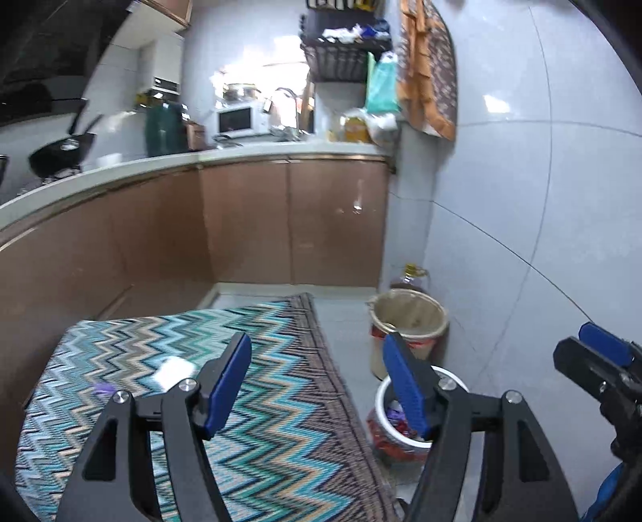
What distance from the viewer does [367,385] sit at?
820mm

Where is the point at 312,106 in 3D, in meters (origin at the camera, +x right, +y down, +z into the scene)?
(-0.033, -1.084, 1.368)

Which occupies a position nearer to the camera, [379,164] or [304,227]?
[379,164]

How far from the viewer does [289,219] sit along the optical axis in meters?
1.14

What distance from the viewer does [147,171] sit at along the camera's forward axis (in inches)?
25.77

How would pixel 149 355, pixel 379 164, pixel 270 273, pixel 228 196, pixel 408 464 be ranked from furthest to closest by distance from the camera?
pixel 270 273 → pixel 228 196 → pixel 379 164 → pixel 408 464 → pixel 149 355

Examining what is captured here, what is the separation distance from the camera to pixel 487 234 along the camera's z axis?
1.740ft

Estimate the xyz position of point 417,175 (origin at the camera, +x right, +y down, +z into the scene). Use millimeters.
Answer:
(385, -367, 850)

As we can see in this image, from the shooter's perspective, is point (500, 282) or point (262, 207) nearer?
point (500, 282)

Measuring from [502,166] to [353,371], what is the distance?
2.752 feet

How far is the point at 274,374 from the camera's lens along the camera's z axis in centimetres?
33.3

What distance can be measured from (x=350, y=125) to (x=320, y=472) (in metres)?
1.57

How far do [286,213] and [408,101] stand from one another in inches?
28.61

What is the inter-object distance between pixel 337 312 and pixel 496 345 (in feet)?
2.72

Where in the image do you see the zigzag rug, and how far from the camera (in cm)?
(257, 401), 28.8 cm

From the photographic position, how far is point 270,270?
4.170 feet

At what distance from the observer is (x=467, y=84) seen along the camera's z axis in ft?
1.56

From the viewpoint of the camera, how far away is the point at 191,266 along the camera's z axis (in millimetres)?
1041

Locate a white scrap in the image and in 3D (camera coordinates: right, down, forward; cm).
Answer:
(173, 371), at (-21.2, 14.7, 29.4)
